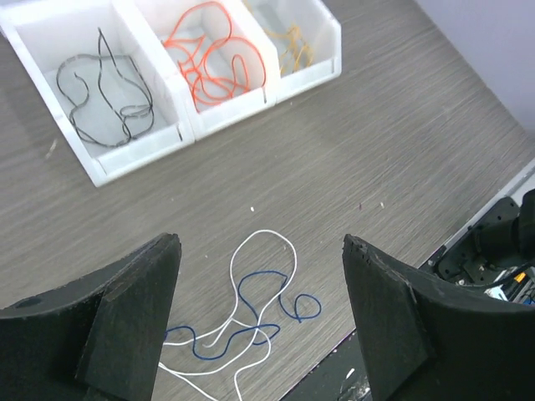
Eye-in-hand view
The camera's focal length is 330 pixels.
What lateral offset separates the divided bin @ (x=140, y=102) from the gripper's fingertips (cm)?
Left 15.5 cm.
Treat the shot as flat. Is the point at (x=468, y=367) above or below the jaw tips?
Below.
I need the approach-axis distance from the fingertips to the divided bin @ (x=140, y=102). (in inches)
About 10.9 in.
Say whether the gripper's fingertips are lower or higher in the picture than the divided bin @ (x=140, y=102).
Lower.
